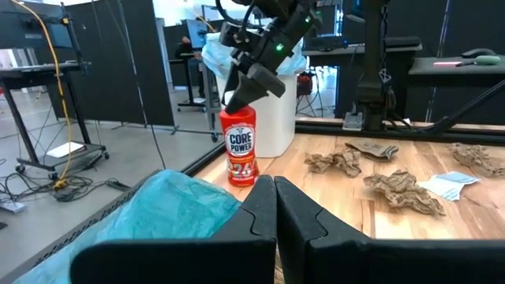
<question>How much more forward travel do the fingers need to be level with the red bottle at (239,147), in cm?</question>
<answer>About 34.0 cm.</answer>
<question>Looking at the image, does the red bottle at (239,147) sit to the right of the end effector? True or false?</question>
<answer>False.</answer>
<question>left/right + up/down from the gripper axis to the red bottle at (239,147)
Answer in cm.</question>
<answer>Left: 3.9 cm and down: 10.9 cm.</answer>
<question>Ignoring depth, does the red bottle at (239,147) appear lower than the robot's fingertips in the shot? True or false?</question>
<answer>False.</answer>
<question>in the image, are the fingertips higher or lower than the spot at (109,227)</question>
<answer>Higher.</answer>
